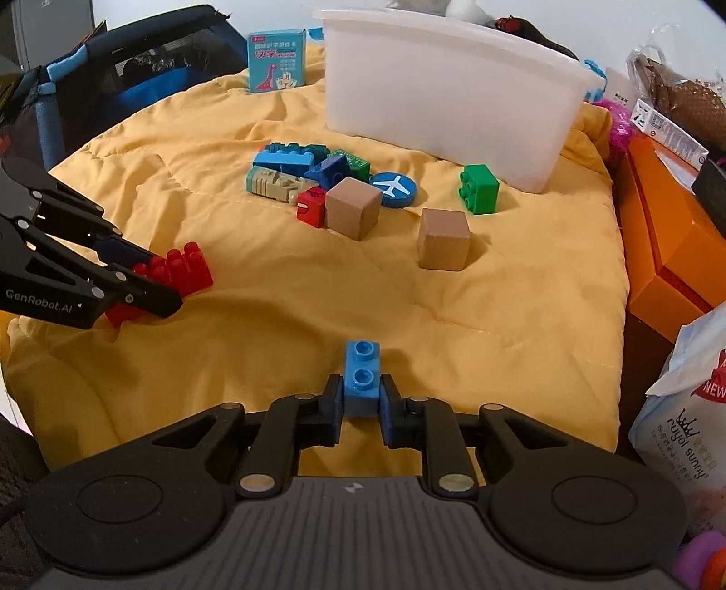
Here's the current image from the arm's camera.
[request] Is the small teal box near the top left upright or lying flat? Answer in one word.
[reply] Upright
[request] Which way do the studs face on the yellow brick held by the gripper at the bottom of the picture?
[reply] The brick held by that gripper is blue, not yellow, and its studs face up.
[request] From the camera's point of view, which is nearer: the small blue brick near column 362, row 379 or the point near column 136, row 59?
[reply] The small blue brick.
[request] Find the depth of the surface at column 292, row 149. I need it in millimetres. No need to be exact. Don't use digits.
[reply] Two hundred forty-seven millimetres.
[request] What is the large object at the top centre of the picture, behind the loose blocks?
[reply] It is a white plastic bin.
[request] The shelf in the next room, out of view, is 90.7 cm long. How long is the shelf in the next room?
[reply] The shelf in the next room is 90.7 cm long.
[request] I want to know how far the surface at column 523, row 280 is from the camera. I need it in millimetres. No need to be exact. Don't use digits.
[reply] Two hundred millimetres.
